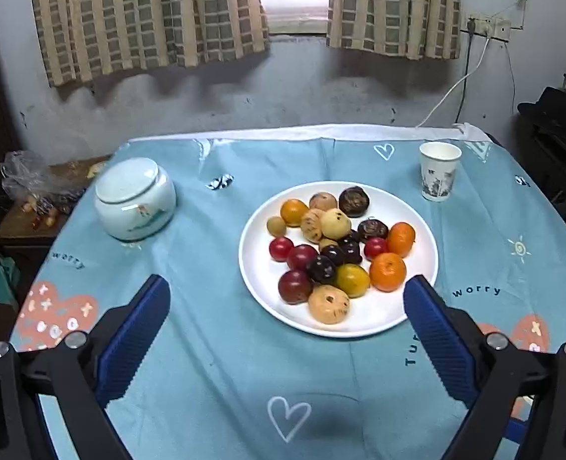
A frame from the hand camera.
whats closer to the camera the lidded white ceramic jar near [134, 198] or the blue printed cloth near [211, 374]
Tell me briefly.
Going with the blue printed cloth.
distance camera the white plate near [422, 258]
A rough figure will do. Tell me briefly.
The camera is 0.37 m from the white plate near [422, 258].
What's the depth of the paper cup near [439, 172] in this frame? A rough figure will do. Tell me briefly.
It's about 0.43 m away.
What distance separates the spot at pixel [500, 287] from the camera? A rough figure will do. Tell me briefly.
Roughly 0.33 m from the viewpoint.
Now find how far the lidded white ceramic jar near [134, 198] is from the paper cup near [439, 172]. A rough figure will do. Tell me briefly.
It comes to 0.46 m.
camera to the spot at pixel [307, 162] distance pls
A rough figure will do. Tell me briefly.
The depth is 0.55 m.
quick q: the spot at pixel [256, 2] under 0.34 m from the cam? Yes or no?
no
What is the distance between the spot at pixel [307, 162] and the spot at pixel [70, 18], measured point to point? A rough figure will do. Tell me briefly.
I'd say 0.96 m.
